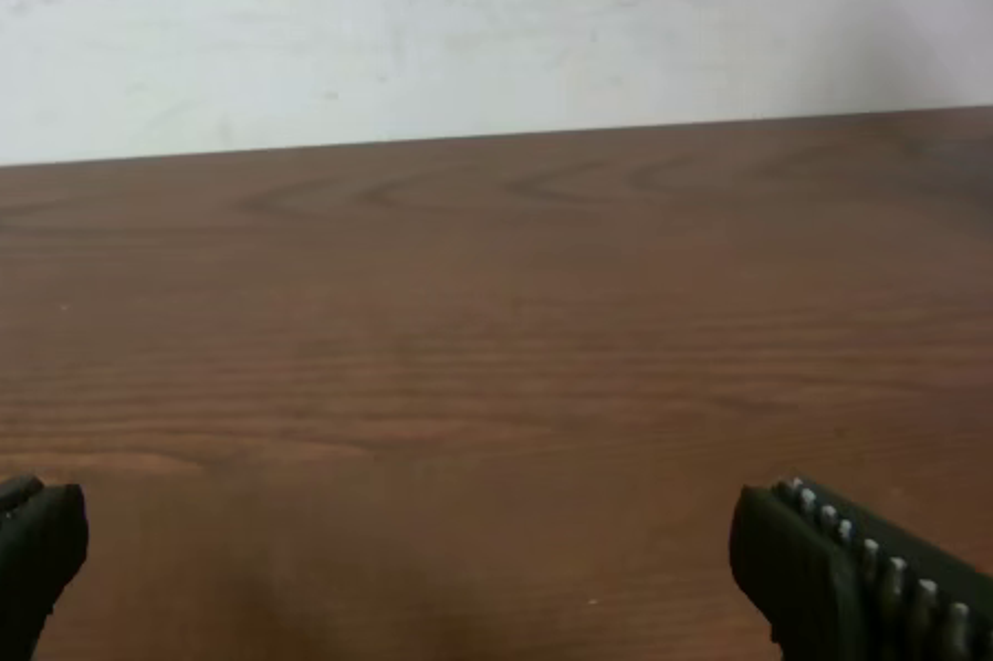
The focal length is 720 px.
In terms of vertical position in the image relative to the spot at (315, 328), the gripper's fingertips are further down.
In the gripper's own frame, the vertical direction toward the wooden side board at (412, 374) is down.
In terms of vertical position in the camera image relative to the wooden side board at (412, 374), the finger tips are further down.
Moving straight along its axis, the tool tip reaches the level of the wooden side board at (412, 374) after 0.233 meters.
